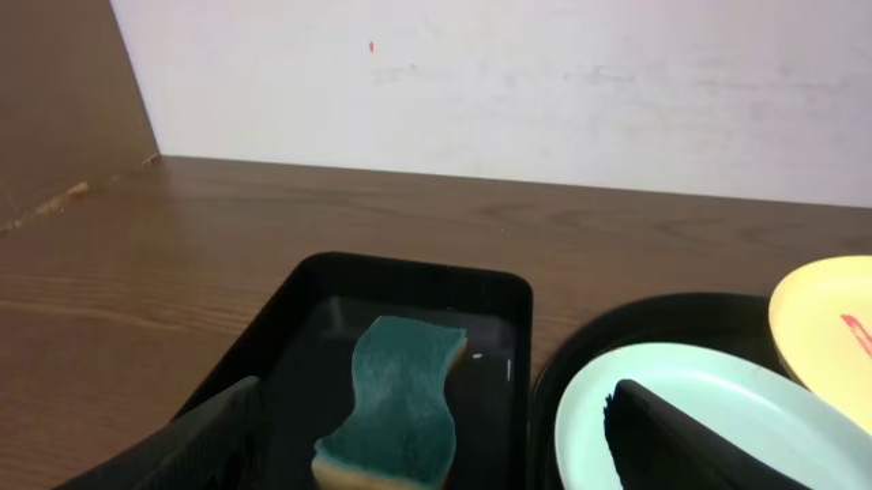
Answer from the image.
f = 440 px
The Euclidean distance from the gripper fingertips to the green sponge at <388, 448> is 16 centimeters.
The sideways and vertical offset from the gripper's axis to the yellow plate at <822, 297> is 30 centimeters to the right and 11 centimeters down.
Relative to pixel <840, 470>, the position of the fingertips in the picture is higher.
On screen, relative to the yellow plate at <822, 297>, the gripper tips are lower.
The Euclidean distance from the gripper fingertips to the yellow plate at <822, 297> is 39 centimeters.
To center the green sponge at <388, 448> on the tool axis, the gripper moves 3 centimeters to the left and 13 centimeters down.
